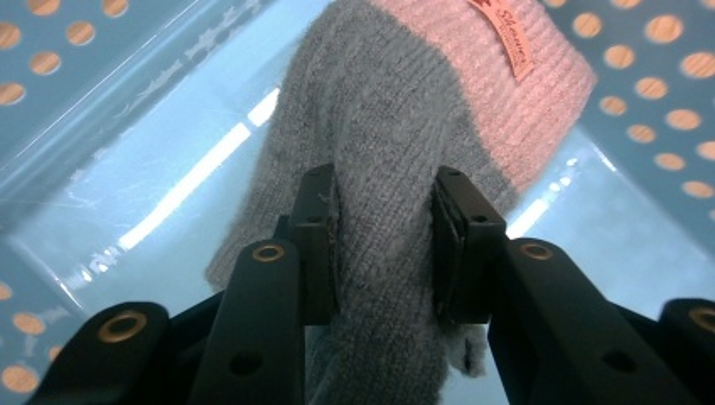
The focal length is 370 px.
Where in the image do you see the grey-and-pink knitted fabric, and how far from the camera (in centimetres)? -> <397, 127>, 9.6 cm
Checking: how far is the spot at pixel <567, 147> from my camera right now? -> About 15.6 cm
